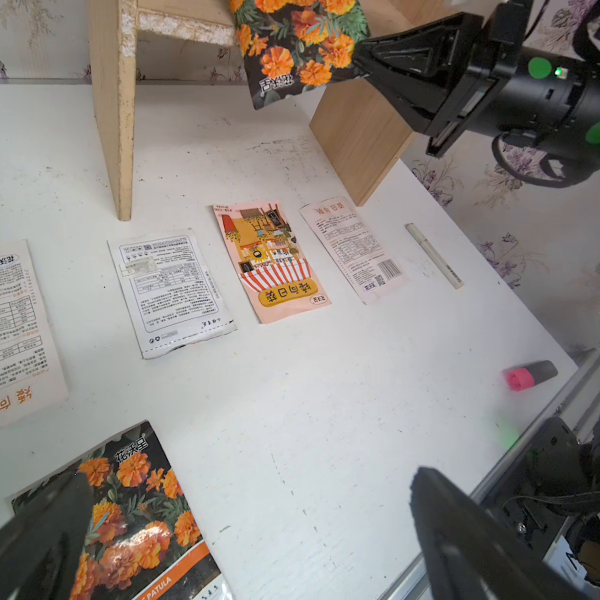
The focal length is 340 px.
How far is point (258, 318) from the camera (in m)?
0.407
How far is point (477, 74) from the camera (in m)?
0.224
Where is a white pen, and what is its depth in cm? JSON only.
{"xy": [434, 254], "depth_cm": 57.2}
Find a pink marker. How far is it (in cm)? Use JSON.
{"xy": [529, 373], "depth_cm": 48.8}
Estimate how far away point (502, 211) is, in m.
0.662
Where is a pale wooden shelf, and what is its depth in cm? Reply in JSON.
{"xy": [116, 130], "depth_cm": 32.6}
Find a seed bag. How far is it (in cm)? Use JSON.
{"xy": [298, 46], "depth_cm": 26.1}
